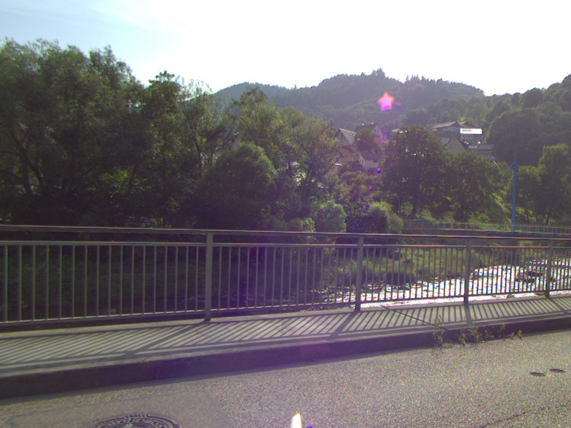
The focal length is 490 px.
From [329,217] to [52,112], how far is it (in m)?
22.8

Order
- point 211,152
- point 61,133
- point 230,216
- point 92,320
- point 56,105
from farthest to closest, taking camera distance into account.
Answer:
point 230,216 > point 211,152 > point 61,133 > point 56,105 > point 92,320

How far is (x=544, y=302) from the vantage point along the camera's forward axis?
870 centimetres

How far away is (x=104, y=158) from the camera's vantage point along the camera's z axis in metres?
41.3

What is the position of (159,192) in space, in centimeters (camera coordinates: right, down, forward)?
(-1065, -172, 4463)

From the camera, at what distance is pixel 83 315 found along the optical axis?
624 cm

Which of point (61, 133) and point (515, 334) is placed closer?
point (515, 334)

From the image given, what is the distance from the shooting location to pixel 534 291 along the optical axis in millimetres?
9715

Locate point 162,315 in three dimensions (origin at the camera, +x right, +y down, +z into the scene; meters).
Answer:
(-1.57, 1.28, 6.62)

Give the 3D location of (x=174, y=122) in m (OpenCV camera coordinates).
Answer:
(-9.03, -7.28, 43.37)

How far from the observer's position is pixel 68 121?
1442 inches

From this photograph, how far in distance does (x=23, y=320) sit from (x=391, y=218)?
56.8 metres

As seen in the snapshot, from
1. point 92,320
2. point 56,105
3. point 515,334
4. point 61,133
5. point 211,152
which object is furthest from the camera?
point 211,152

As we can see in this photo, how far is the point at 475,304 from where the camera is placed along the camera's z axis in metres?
8.09

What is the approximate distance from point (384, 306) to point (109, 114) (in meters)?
35.4

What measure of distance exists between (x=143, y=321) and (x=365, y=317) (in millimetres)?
2988

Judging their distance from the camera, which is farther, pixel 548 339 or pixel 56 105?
pixel 56 105

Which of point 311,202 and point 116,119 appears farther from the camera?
point 311,202

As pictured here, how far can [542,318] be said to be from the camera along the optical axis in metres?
7.51

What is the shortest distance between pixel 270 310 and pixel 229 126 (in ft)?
141

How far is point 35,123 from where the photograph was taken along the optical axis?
36.9 metres

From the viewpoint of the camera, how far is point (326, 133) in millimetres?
51759

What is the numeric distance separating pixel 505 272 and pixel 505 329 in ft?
7.72
